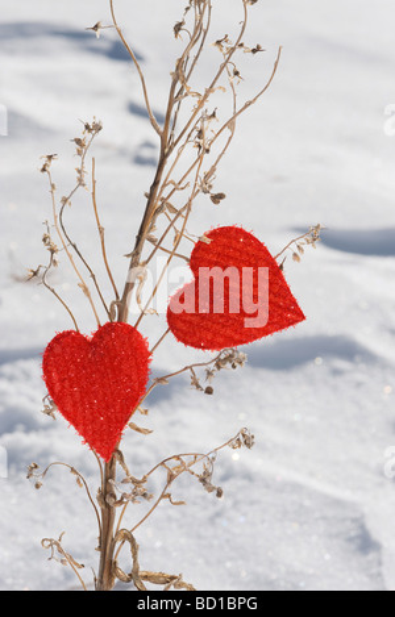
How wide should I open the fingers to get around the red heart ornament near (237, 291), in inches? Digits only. 2.7
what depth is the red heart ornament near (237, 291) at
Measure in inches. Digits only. 24.1
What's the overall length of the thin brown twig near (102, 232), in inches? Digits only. 3.0
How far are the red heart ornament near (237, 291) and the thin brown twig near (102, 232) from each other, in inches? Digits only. 3.1
